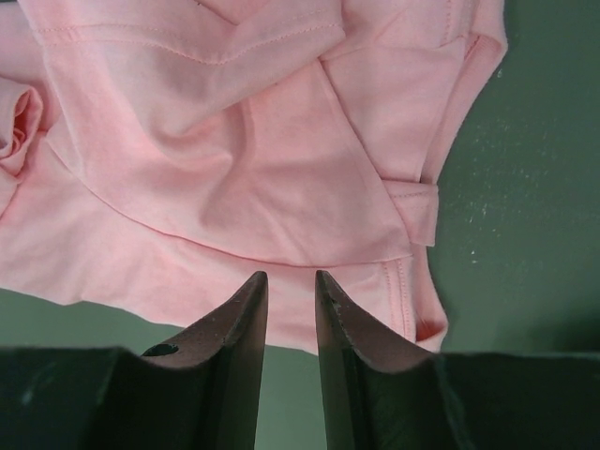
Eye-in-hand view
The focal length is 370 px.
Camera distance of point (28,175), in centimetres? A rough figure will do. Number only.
22

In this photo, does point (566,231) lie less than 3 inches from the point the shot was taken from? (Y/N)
N

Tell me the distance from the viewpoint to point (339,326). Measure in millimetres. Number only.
89

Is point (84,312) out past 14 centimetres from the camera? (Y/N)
Y

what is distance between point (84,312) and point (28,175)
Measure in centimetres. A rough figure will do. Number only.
11

